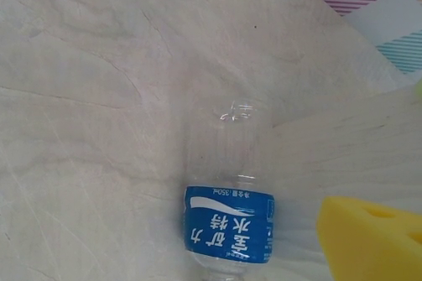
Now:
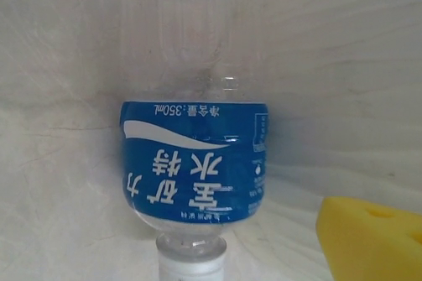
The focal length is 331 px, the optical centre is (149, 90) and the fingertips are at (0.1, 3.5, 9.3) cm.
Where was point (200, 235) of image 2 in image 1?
[231, 273]
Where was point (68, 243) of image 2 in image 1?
[140, 271]
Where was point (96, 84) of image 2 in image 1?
[169, 172]
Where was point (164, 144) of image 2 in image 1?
[218, 211]
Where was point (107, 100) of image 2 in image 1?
[174, 183]
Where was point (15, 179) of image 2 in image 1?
[119, 219]
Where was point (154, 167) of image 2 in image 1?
[211, 224]
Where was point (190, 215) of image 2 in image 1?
[232, 254]
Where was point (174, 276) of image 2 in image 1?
out of view
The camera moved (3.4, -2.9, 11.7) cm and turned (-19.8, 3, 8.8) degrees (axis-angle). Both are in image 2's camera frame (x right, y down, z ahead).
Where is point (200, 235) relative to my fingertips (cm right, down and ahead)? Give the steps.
In image 1: (231, 273)
Lens distortion: small
Corrected for the turn = (231, 273) rotated by (19.8, -3, -8.8) degrees = (221, 131)
Shift in y = 131 - 235 = -104 px
Pixels from centre = 131 - 90 = 41 px
Depth = (focal length * move down - pixels from centre * move ahead) / shift = (331 * (-2.9) - 41 * 11.7) / (-104) = (-959.9 - 479.7) / (-104) = -1439.6 / (-104) = 13.8 cm
Right of the camera = (x - centre x) * depth / focal length = (200 - 149) * 13.8 / 331 = 2.1 cm
Down from the camera = (y - centre y) * depth / focal length = (235 - 90) * 13.8 / 331 = 6.0 cm
Offset = (right, down, depth) - fingertips = (2.1, 6.0, 13.8) - (0.1, 3.5, 9.3) = (2.0, 2.5, 4.5) cm
Between the fingers? no
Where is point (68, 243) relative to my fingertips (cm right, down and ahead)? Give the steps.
In image 1: (140, 271)
Lens distortion: small
Corrected for the turn = (140, 271) rotated by (19.8, -3, -8.8) degrees = (141, 143)
Shift in y = 143 - 243 = -100 px
Pixels from centre = 143 - 90 = 53 px
Depth = (focal length * move down - pixels from centre * move ahead) / shift = (331 * (-2.9) - 53 * 11.7) / (-100) = (-959.9 - 620.1) / (-100) = -1580 / (-100) = 15.8 cm
Right of the camera = (x - centre x) * depth / focal length = (68 - 149) * 15.8 / 331 = -3.9 cm
Down from the camera = (y - centre y) * depth / focal length = (243 - 90) * 15.8 / 331 = 7.3 cm
Offset = (right, down, depth) - fingertips = (-3.9, 7.3, 15.8) - (0.1, 3.5, 9.3) = (-4.0, 3.8, 6.5) cm
Between the fingers? no
